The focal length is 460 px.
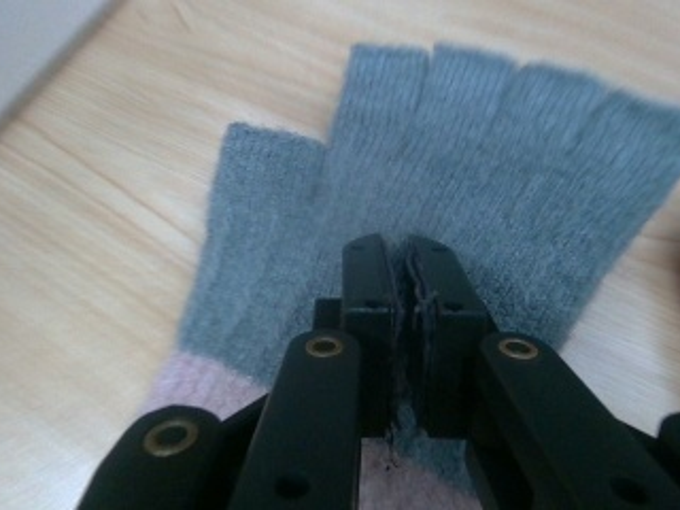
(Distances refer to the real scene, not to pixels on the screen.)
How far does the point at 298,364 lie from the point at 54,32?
0.554 ft

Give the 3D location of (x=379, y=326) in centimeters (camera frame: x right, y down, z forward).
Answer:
(0.6, 1.1, 7.2)

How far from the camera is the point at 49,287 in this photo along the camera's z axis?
0.14 metres

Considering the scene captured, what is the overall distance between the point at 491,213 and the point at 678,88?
4.60 inches

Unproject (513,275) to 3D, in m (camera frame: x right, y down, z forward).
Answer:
(0.037, 0.004, 0.098)

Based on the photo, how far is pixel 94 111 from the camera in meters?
0.16

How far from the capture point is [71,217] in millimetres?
146

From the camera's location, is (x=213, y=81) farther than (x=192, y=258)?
Yes

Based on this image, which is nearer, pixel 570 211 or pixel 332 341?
pixel 332 341

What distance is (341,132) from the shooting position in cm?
11.1

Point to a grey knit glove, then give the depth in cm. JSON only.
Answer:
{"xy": [451, 181], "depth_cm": 10.0}

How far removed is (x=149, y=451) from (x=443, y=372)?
0.04m

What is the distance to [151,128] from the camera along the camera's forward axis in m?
0.16

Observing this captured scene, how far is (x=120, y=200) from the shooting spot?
14.8 centimetres

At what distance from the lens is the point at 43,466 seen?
122 mm

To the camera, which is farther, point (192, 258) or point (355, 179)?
point (192, 258)

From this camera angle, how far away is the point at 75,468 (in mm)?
121
